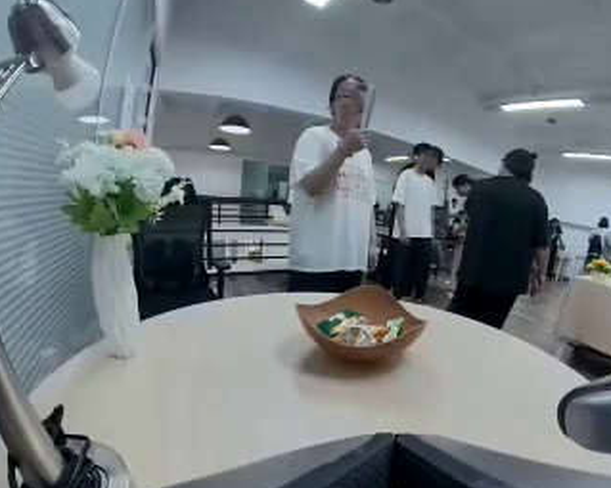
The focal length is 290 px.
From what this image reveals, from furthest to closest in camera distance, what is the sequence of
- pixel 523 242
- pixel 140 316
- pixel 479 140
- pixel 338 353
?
pixel 479 140, pixel 140 316, pixel 523 242, pixel 338 353

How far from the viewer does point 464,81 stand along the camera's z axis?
3.788m

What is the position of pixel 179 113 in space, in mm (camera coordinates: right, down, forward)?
(-1718, -1734, 3861)

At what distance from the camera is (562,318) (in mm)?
1561

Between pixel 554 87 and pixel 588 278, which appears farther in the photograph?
pixel 554 87

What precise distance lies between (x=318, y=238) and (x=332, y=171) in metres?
0.303

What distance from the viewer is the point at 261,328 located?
625mm

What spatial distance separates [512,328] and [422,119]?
3293 millimetres

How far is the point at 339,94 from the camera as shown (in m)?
1.350

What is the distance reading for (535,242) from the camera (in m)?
1.191

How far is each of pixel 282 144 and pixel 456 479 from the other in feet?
15.765

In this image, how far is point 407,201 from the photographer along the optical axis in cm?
273.1

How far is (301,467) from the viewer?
7.2 centimetres

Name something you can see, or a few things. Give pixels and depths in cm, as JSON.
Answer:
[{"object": "bowl", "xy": [361, 328], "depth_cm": 48.5}]

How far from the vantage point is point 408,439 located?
0.082 m

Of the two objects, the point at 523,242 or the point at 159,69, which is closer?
the point at 523,242

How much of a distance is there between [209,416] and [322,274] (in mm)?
1024

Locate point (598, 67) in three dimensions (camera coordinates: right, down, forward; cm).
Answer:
(349.0, -257.2, 231.9)
